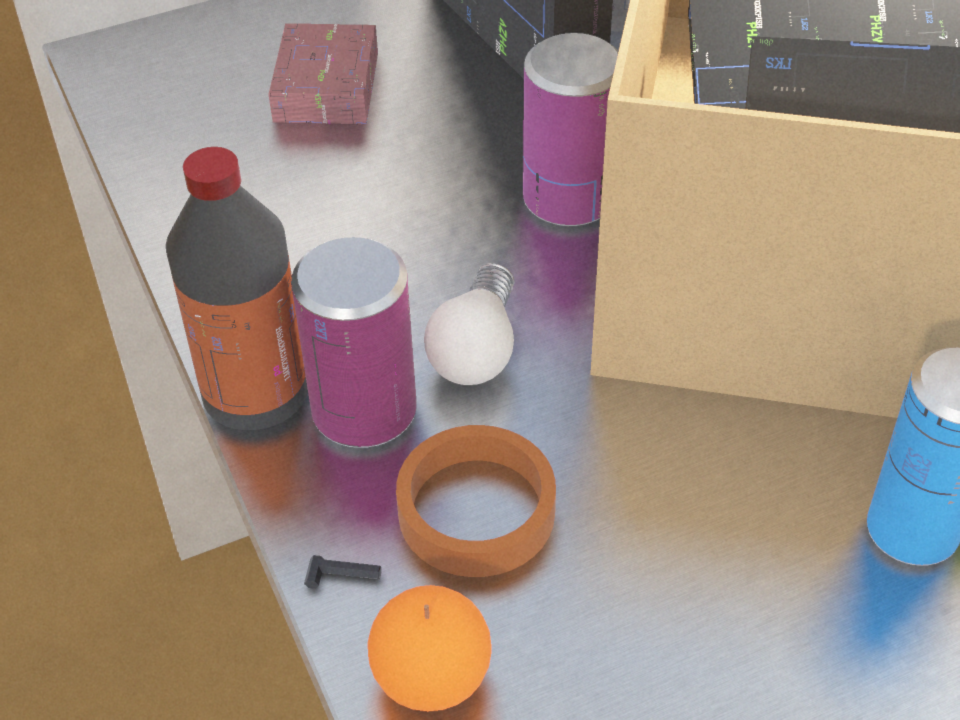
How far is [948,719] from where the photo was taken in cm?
76.4

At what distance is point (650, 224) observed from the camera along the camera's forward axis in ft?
2.705

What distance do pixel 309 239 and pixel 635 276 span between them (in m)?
0.268

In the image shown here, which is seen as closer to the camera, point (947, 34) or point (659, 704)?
point (659, 704)

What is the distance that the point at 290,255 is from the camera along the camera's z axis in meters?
1.007

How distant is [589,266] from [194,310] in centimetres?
29.3

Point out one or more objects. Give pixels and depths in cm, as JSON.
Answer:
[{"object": "hex key", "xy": [338, 569], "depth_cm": 82.5}, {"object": "can", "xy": [356, 340], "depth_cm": 81.5}]

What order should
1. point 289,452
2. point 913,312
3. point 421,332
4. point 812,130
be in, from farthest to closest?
point 421,332 > point 289,452 > point 913,312 > point 812,130

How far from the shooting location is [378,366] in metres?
0.837

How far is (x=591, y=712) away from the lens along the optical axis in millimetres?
770

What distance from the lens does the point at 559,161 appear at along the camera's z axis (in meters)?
0.975

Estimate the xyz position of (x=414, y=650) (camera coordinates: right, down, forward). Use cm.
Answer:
(-3.3, 14.7, 73.2)

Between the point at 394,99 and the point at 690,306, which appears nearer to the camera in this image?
the point at 690,306

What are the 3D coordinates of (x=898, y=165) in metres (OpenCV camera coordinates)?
(0.219, -0.102, 0.760)

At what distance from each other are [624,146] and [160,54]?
1.715ft

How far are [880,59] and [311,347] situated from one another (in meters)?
0.357

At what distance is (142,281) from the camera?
1007mm

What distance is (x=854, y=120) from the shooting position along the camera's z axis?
31.66 inches
